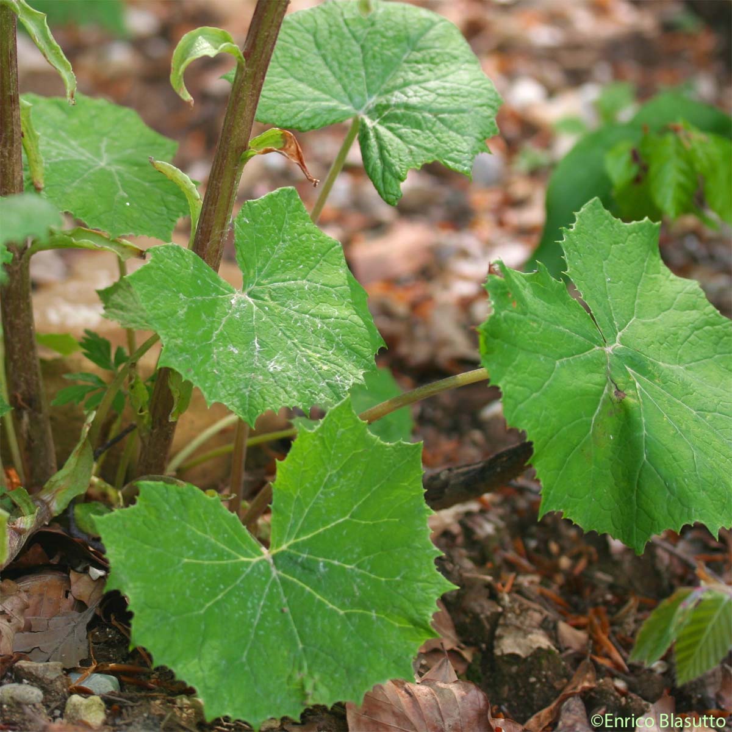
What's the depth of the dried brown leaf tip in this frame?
Approx. 53.1 centimeters.
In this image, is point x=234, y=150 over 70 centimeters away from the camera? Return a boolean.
False
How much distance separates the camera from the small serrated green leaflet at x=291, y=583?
Approx. 49.1 centimeters.
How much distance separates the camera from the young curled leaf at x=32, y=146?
Approx. 54.6 centimeters.
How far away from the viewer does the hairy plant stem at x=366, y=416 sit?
Approx. 55.9 centimeters.
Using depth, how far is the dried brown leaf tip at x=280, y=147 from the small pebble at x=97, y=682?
Approx. 24.0 centimeters.
